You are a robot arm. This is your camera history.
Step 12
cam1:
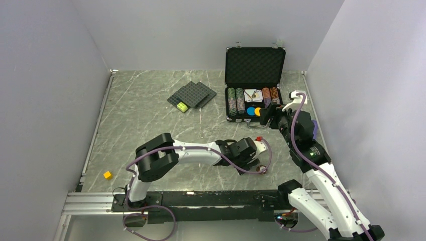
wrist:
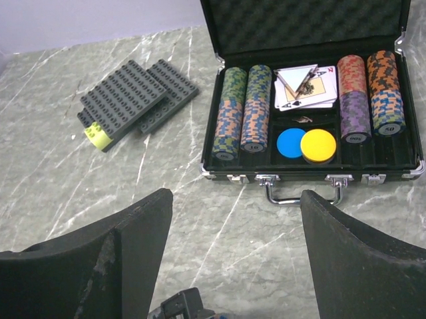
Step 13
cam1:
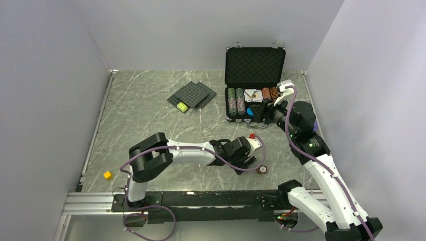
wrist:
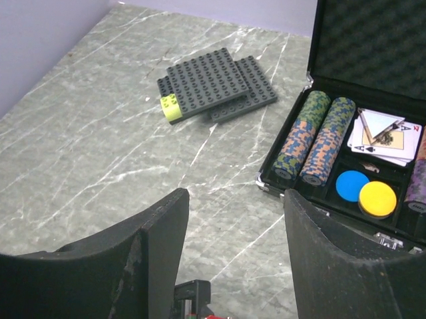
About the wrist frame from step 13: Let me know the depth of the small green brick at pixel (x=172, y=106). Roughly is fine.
approx. 55 cm
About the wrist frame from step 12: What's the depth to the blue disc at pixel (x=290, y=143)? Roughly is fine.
approx. 44 cm
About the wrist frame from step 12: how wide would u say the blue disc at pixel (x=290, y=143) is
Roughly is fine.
approx. 4 cm
